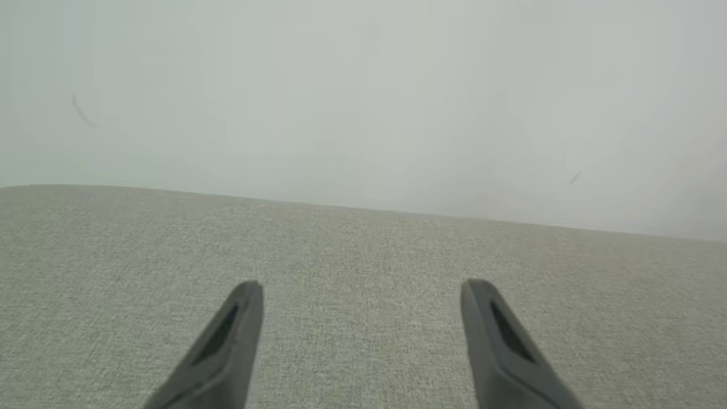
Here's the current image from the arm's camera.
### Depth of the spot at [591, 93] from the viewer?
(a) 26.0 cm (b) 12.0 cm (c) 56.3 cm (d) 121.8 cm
(c) 56.3 cm

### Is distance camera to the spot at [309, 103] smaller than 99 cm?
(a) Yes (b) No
(a) Yes

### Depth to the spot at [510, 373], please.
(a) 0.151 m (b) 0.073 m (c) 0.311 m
(b) 0.073 m

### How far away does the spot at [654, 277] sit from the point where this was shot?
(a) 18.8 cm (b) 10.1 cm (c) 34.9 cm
(c) 34.9 cm

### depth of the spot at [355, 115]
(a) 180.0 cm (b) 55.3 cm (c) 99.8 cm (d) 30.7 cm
(b) 55.3 cm

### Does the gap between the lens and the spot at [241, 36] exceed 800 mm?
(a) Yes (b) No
(b) No

